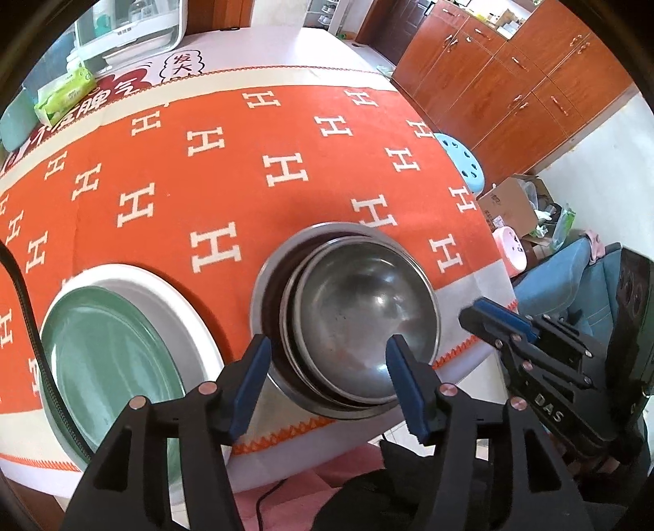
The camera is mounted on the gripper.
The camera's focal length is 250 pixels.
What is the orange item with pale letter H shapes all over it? It is a tablecloth or table cover.
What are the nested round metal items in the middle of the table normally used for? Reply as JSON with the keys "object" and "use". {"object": "metal bowls", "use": "holding or mixing food"}
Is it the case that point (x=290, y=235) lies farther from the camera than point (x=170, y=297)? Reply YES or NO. YES
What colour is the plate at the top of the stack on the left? The plate is green.
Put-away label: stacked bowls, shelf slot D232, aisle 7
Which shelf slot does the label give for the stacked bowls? The label gives shelf slot D232.
